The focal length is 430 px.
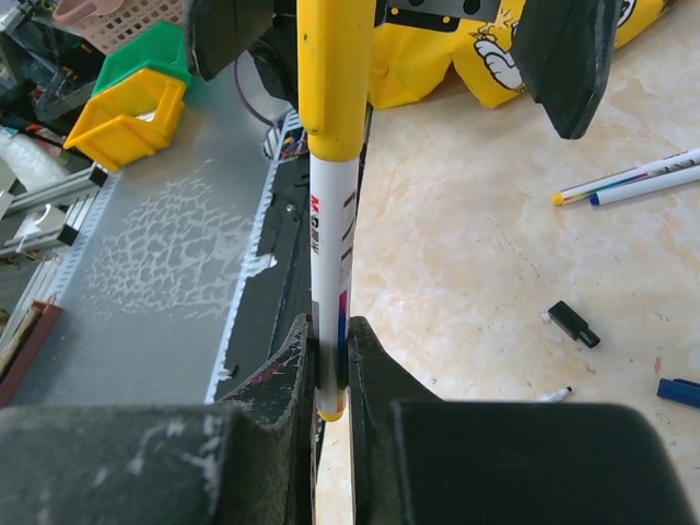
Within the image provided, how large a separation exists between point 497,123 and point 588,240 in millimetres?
151

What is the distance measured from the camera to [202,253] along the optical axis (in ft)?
1.657

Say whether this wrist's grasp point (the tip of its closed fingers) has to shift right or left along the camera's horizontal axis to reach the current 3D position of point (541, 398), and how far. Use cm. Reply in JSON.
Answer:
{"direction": "right", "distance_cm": 12.5}

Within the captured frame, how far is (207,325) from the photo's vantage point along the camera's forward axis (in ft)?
1.447

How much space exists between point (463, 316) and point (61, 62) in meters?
3.976

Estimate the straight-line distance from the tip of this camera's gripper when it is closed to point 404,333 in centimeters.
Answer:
19.9

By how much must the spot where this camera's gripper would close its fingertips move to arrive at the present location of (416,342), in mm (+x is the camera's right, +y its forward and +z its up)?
(55, 181, -39)

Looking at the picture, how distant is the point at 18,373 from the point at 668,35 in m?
0.802

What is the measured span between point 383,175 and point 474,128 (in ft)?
0.320

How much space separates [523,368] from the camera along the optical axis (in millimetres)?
285

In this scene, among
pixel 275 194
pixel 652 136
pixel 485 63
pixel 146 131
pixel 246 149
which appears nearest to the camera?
pixel 652 136

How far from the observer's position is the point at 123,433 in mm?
33

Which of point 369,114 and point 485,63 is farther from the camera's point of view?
point 369,114

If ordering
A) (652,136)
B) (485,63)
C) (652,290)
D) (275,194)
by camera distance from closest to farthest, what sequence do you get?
(652,290)
(652,136)
(485,63)
(275,194)

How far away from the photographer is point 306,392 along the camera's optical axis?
0.084 m

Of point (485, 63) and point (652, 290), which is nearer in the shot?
point (652, 290)

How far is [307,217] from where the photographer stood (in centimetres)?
45.0

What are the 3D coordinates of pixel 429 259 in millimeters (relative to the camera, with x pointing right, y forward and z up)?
(67, 362, 5)

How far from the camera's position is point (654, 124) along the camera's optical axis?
1.060ft

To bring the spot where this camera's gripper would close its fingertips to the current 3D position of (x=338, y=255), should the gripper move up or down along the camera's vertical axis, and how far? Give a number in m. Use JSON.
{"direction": "up", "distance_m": 0.023}

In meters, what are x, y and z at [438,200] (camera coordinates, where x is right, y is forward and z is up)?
(0.080, 0.387, 0.059)

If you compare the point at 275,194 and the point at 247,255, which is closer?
the point at 247,255

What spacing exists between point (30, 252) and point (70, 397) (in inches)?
14.25

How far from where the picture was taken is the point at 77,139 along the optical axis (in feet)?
2.237

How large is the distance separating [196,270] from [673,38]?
50.6cm

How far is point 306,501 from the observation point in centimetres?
6.7

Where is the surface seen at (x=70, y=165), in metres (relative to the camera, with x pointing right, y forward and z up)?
(-1.839, 2.792, 0.661)
